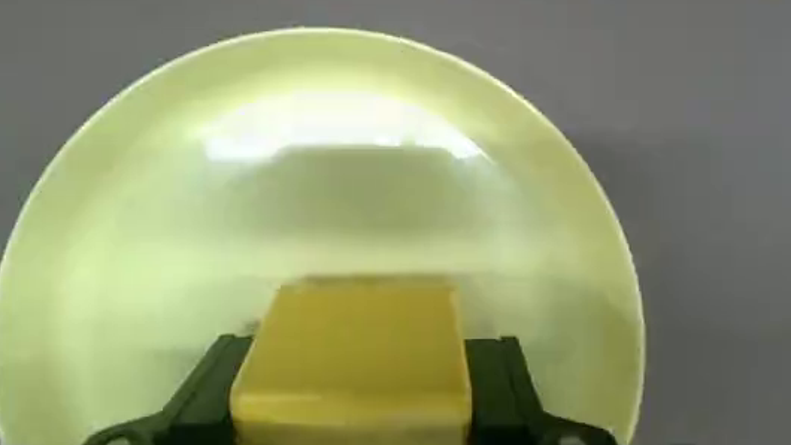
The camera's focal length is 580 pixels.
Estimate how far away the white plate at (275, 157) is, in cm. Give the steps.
Physical span ≈ 17.2 cm
Opposite edges: (5, 252), (619, 230)
Span in the image = √((619 − 5)² + (252 − 230)²) = 614 px
Depth = focal length × physical span ÷ span in the image = 580 × 17.2 ÷ 614 = 16.2 cm
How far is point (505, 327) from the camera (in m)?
0.177
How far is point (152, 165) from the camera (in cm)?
16.9
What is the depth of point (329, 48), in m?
0.168
